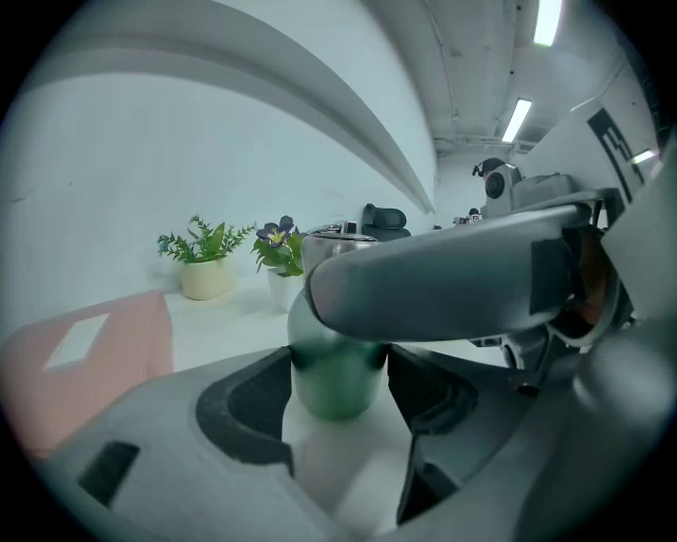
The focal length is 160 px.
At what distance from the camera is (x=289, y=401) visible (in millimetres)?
113

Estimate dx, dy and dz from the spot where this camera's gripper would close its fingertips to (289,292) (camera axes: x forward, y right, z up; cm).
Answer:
(13.5, -8.5, 1.5)

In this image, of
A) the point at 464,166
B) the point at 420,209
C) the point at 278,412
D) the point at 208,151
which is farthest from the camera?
the point at 464,166

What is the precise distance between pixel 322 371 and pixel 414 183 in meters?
2.08

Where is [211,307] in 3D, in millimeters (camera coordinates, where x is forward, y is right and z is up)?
(256, -244, -75)

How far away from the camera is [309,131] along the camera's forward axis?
523mm

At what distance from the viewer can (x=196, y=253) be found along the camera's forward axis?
281 mm

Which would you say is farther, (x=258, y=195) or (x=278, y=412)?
(x=258, y=195)

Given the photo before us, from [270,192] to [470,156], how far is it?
4.97 m

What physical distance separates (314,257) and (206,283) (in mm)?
333

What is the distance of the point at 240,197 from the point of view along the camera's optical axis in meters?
0.40

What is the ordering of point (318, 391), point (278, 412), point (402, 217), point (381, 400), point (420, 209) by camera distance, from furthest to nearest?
1. point (420, 209)
2. point (402, 217)
3. point (381, 400)
4. point (318, 391)
5. point (278, 412)

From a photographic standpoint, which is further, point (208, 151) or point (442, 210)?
point (442, 210)

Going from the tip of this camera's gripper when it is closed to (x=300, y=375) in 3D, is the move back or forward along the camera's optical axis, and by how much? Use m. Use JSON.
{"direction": "back", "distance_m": 0.021}

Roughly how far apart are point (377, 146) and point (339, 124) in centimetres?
39.0

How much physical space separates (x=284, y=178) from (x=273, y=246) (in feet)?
1.37

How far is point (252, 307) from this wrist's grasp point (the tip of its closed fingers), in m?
0.23

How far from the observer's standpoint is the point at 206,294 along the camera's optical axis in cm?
28.1

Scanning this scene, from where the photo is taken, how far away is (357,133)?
2.517 ft

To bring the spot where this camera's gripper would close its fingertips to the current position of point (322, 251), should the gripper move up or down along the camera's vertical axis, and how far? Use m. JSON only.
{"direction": "up", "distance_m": 0.062}

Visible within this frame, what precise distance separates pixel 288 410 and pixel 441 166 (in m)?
5.04

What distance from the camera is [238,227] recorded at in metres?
0.42

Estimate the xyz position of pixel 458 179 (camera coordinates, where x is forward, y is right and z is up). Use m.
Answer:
(3.147, 3.006, 2.237)

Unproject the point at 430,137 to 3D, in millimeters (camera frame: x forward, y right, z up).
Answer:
(2199, 1674, 2411)

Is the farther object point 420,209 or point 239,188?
point 420,209

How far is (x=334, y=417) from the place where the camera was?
9.0 cm

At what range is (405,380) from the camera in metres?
0.07
